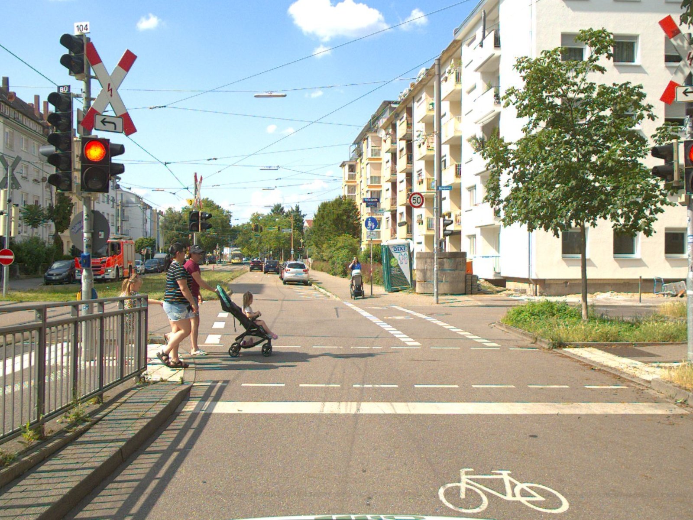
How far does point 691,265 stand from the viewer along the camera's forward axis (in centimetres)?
3218

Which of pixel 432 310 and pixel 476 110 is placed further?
pixel 476 110

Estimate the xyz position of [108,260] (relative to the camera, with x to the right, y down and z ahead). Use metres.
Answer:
(-15.81, 0.02, 46.18)

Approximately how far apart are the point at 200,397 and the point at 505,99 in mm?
11507

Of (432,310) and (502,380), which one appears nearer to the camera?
(502,380)

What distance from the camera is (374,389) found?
8088 millimetres

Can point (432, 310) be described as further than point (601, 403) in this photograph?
Yes

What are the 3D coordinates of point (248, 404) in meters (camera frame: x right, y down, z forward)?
(-1.01, 1.41, 7.19)

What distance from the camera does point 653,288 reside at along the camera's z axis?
106ft

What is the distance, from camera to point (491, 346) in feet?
41.5

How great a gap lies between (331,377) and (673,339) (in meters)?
7.28

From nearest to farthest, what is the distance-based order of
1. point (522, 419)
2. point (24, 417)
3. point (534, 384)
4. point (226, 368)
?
point (24, 417)
point (522, 419)
point (534, 384)
point (226, 368)

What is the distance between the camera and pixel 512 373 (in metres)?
9.43

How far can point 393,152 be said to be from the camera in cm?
6902

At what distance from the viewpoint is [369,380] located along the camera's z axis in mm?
8652

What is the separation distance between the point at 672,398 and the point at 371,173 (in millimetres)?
68384

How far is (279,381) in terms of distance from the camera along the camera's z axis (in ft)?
28.1

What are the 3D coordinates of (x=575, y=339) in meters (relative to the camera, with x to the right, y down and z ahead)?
(4.11, 1.37, 12.65)

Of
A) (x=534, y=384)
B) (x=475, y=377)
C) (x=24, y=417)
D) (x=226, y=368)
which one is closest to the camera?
(x=24, y=417)

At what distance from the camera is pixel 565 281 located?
31.9 m

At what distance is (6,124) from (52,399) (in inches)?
2665

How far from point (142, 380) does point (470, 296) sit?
2201 centimetres

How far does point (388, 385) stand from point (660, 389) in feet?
10.4
